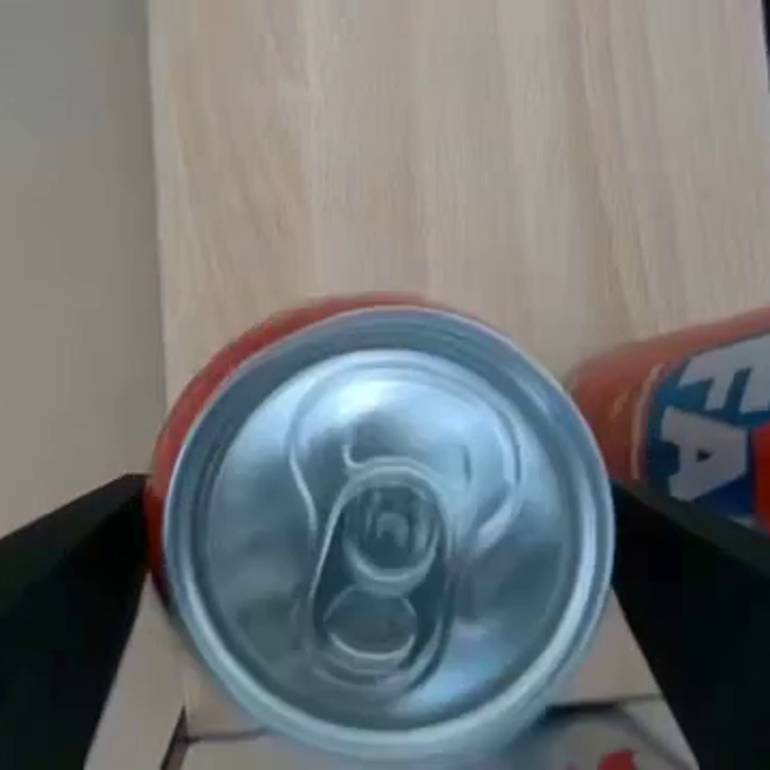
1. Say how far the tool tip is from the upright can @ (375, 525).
0.021 metres
